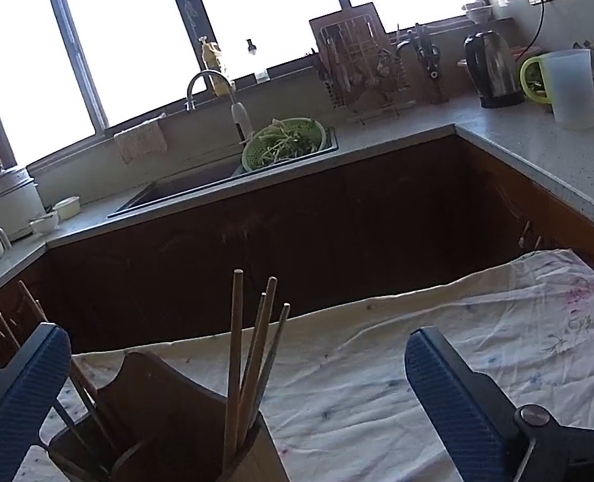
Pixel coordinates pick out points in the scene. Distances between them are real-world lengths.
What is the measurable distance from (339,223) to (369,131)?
0.32 m

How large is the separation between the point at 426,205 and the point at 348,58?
23.78 inches

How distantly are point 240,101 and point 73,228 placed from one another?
0.83m

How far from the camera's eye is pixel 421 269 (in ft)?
4.21

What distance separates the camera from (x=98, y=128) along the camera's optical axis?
188.5 cm

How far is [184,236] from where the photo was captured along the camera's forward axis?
1.28m

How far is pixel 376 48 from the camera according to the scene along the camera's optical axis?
1359 millimetres

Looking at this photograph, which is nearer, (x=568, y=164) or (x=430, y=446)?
(x=430, y=446)

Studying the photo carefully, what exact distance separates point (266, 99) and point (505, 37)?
3.613 feet

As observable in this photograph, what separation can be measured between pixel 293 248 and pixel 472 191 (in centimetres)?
56.2

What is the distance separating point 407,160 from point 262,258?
0.53m

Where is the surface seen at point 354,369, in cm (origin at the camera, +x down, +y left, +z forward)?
(14.0, -6.5, 43.7)

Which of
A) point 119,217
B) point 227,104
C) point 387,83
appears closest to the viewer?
point 119,217

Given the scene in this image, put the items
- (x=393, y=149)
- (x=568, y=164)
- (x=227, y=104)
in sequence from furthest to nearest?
(x=227, y=104)
(x=393, y=149)
(x=568, y=164)

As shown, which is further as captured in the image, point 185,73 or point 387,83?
point 185,73

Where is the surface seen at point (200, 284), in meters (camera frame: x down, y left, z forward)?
(0.145, 0.317, 1.345)

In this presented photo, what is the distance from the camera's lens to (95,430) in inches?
10.45

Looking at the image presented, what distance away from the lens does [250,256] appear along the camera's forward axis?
1.29 metres

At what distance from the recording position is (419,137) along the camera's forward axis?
1.12 metres

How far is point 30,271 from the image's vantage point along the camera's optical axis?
121.9 cm

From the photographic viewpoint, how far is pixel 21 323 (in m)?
1.13

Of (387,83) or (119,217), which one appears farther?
(387,83)

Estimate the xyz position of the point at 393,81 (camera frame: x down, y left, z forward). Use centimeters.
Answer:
(-56.5, -36.3, 140.5)
